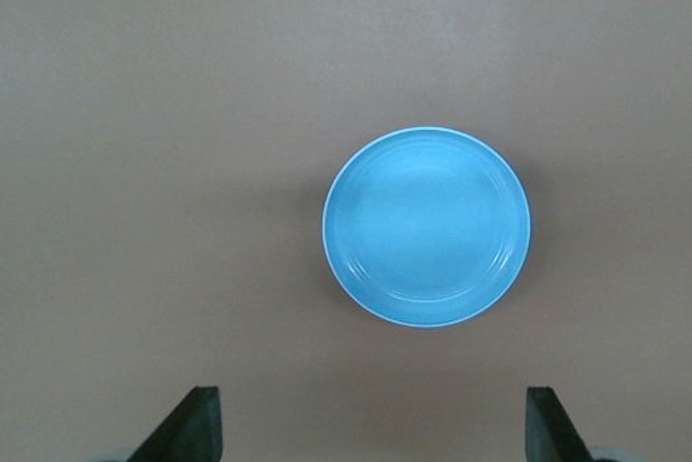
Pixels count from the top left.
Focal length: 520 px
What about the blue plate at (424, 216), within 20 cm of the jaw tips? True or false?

False

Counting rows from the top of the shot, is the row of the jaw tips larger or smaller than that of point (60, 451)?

Smaller

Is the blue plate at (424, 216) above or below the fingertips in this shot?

Above

